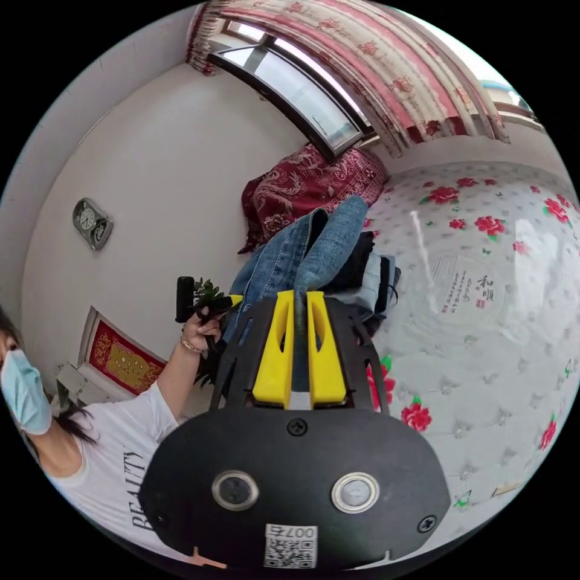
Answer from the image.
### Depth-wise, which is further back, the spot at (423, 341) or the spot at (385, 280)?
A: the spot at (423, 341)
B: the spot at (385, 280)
B

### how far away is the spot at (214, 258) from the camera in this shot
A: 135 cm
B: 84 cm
A

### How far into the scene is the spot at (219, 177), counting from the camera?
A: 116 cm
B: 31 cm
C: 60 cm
A

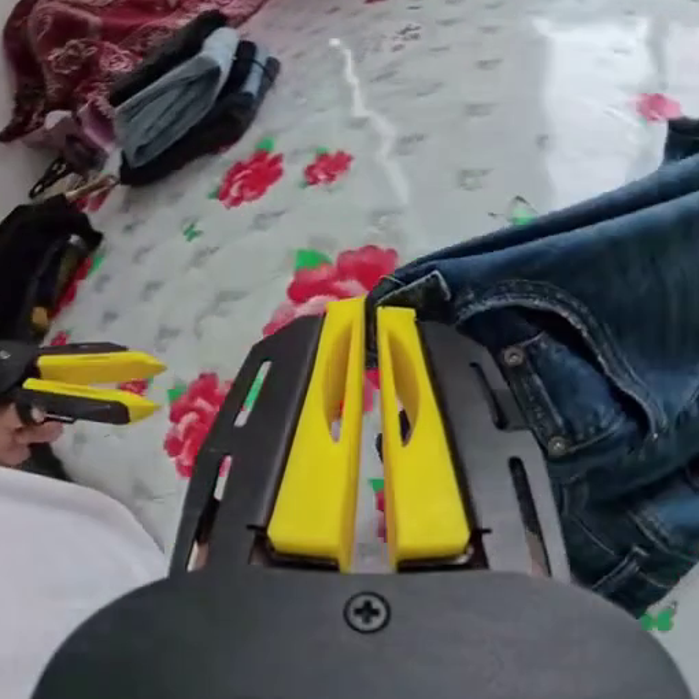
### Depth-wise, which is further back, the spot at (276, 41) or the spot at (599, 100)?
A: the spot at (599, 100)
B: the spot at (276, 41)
B

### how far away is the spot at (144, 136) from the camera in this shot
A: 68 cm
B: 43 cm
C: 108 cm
A

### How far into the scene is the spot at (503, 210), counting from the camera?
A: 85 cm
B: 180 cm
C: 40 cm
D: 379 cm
C

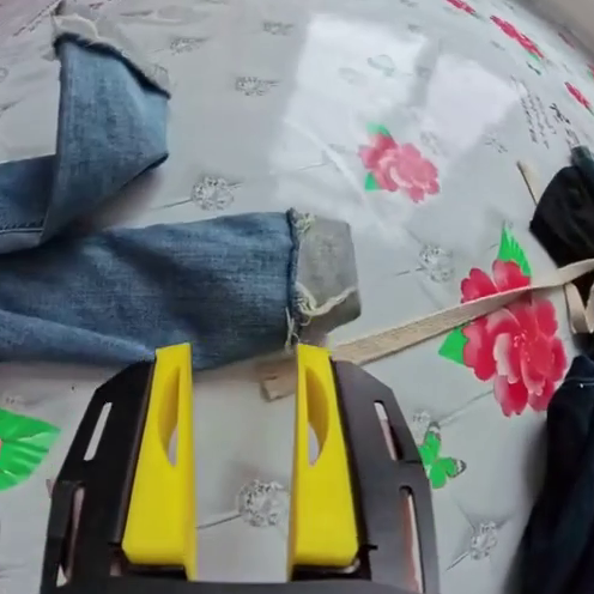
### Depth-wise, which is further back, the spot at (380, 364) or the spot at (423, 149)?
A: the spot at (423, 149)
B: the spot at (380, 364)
A

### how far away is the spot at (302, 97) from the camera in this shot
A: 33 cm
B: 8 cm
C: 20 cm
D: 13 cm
A

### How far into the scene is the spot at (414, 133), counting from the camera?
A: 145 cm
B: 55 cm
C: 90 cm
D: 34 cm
D

